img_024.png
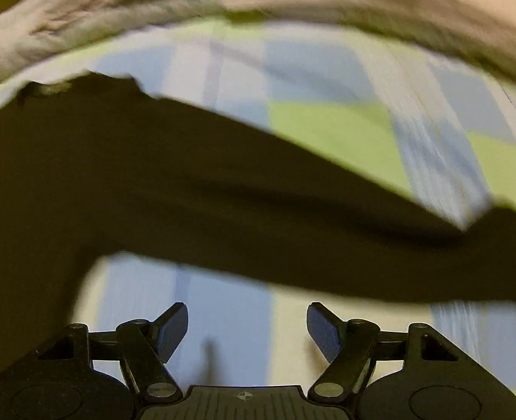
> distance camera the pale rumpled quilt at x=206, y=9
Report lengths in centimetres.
42.4 cm
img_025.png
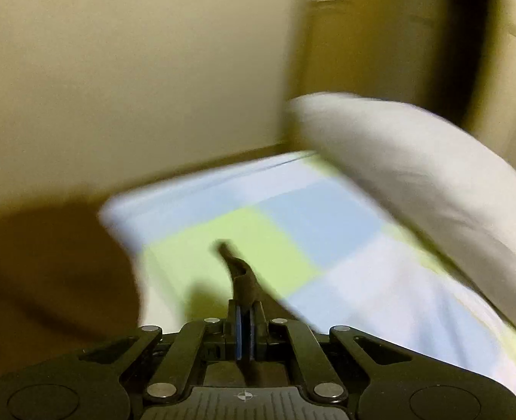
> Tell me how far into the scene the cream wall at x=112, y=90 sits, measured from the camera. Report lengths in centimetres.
87.5 cm
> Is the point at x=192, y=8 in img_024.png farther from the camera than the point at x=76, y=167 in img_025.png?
no
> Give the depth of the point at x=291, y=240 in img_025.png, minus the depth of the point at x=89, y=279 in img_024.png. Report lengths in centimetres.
7.1 cm
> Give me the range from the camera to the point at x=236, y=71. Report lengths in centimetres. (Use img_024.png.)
35.5 cm
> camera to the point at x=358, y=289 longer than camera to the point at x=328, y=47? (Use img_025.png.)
no
